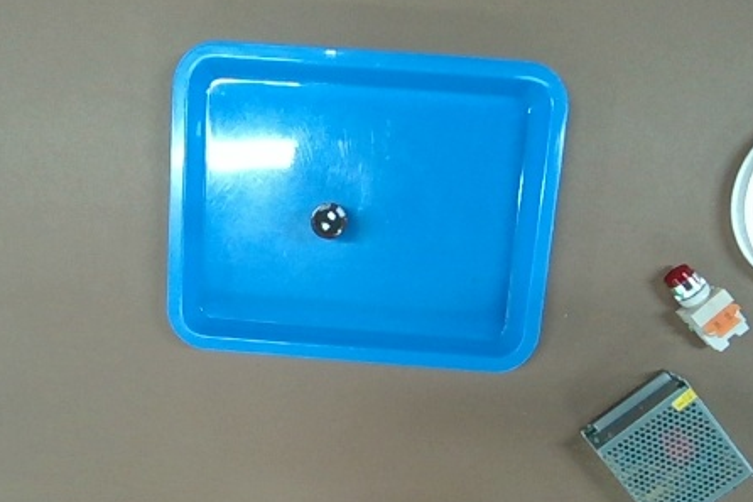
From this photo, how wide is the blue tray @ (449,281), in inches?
Around 13.1 in.
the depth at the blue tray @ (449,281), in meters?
Around 0.601 m.
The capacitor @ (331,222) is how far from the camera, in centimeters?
Around 54.9 cm.
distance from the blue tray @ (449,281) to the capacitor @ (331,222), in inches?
Around 5.0 in.
